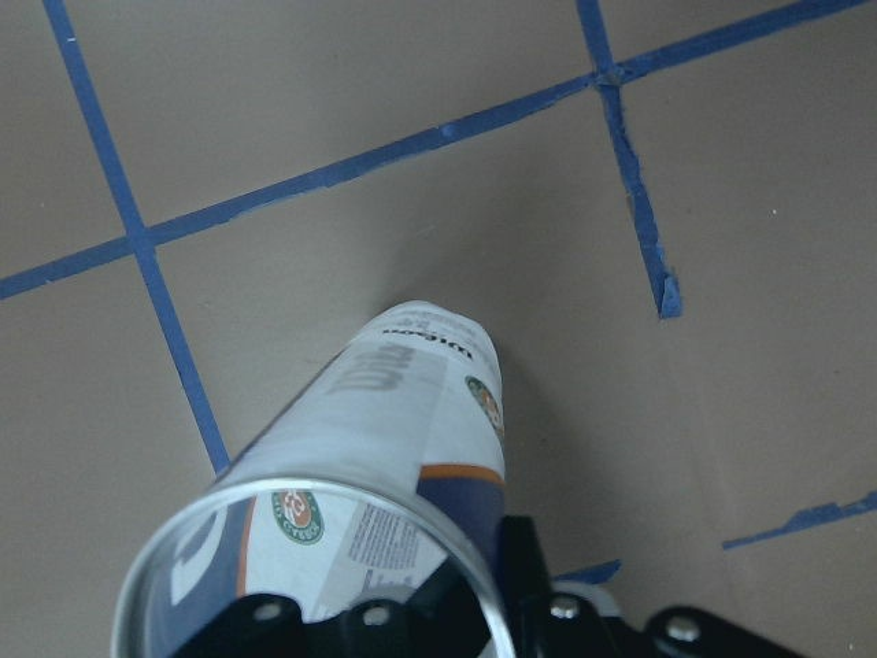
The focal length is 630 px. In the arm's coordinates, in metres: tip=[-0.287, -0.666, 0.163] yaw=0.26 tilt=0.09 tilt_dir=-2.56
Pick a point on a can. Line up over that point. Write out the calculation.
Can: at (370, 485)
Spot straight below the gripper: (493, 400)
Error right in the image ≈ -0.024 m
Error up in the image ≈ 0.029 m (measured in the arm's xy plane; from this camera angle, the point appears below the landing spot)
Image right, in the arm's axes = (cos(yaw), sin(yaw)) = (cos(0.26), sin(0.26)) = (0.966, 0.257)
Image up, in the arm's axes = (-sin(yaw), cos(yaw)) = (-0.257, 0.966)
Move = error right × image right + error up × image up = -0.024 × (0.966, 0.257) + 0.029 × (-0.257, 0.966) = (-0.031, 0.022) m
Goal = tip + move = (-0.287, -0.666) + (-0.031, 0.022) = (-0.318, -0.644) m
Distance to move = √((-0.031)² + 0.022²) = 0.038 m
Lined up to begin with (within 0.02 m)? 0.038 ≥ 0.02, so no
